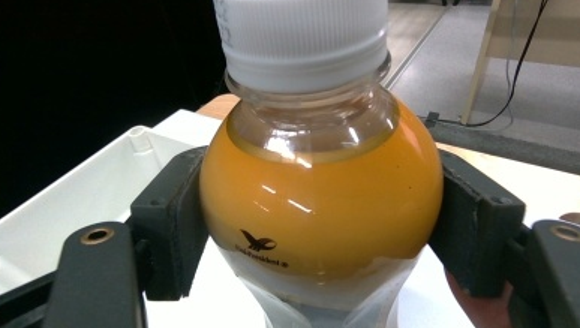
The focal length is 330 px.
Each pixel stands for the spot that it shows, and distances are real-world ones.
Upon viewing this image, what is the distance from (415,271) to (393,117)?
248 millimetres

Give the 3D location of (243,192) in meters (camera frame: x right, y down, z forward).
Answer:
(-0.010, 0.006, 0.070)

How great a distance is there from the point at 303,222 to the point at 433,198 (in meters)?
0.032

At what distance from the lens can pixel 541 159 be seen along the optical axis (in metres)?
1.252

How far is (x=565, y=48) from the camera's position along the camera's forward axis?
109.7 centimetres

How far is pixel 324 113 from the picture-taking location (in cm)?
6.6

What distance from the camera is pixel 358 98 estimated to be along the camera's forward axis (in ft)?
0.221

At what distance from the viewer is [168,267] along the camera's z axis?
7.3 centimetres

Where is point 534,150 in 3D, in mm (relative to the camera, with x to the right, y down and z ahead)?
(990, -55, 1294)

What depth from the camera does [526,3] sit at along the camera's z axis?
1.077m

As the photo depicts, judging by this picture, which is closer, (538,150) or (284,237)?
(284,237)

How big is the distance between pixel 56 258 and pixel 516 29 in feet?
4.749

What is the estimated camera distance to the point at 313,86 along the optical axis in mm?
61

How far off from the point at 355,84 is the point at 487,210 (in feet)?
0.130

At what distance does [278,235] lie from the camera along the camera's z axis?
0.219 ft

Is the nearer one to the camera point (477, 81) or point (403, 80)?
point (477, 81)

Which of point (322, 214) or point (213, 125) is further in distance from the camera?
point (213, 125)

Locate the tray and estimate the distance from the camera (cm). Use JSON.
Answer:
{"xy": [74, 204], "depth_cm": 32.3}
